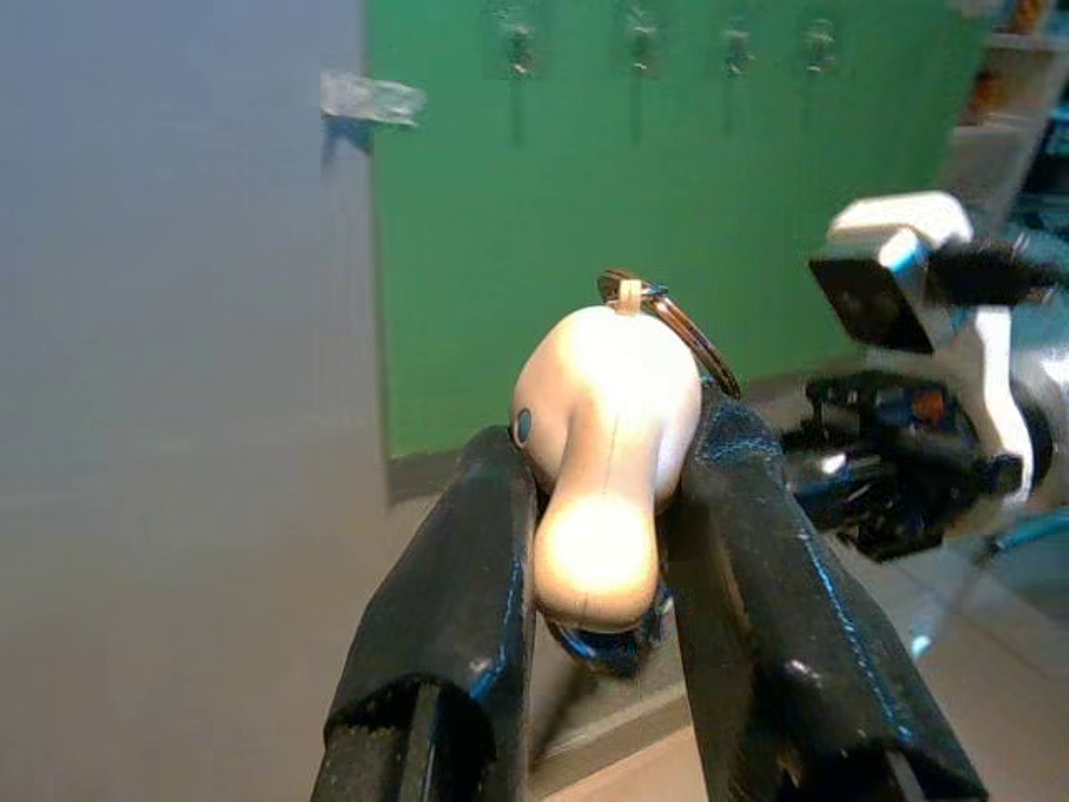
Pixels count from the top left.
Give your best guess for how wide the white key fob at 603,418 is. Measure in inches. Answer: It's about 0.9 in across.
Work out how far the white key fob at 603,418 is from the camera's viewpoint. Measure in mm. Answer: About 80 mm.
